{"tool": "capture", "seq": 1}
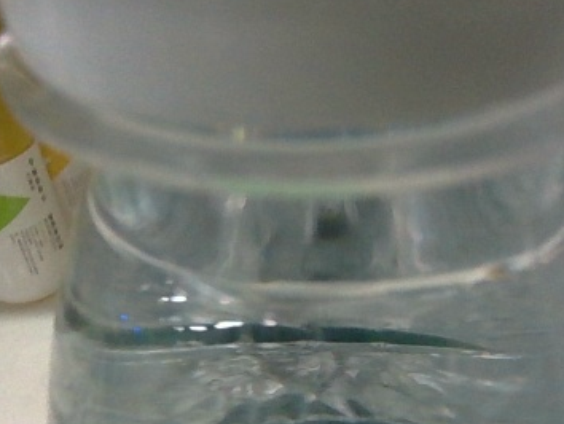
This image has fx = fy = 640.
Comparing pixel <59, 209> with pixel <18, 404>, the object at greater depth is pixel <59, 209>.
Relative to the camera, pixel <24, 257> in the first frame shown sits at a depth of 38.1cm.
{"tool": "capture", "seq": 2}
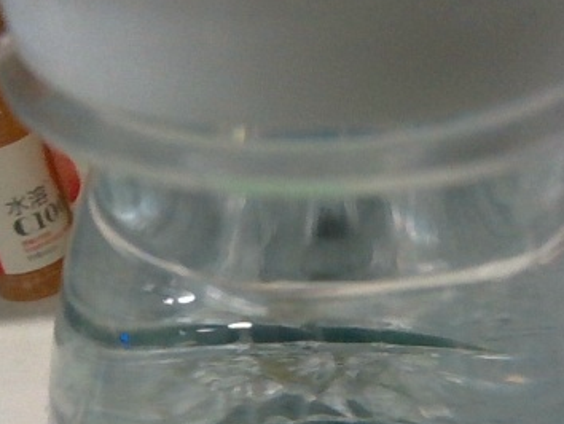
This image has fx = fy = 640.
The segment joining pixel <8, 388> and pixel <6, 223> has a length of 10.1cm.
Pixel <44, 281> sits 40.2cm from the camera.
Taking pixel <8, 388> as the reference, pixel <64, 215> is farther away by 6.4cm.
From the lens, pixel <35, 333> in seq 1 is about 38.0cm away.
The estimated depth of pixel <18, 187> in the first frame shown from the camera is 36.3cm.
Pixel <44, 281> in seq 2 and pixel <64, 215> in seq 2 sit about 4.5cm from each other.
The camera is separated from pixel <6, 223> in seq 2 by 37.9cm.
